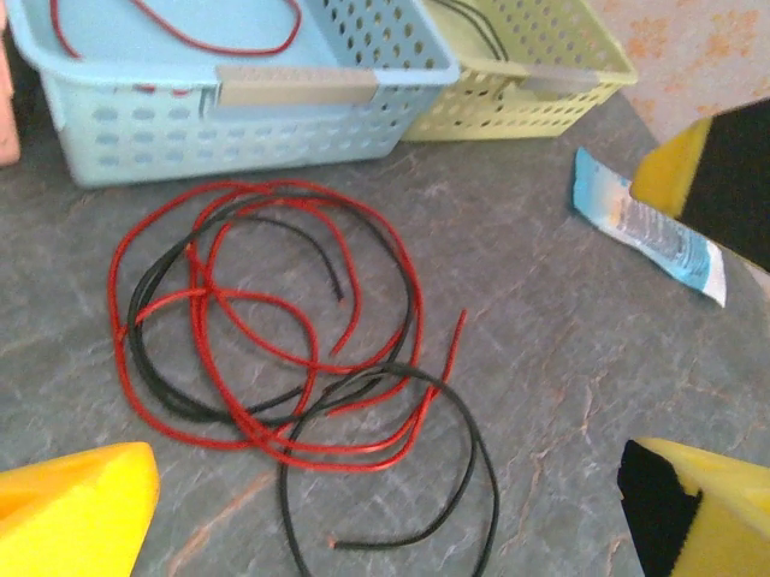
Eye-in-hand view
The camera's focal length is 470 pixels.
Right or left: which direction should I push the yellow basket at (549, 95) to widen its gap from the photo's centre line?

Right.

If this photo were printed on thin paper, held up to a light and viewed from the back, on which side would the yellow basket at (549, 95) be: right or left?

Left.

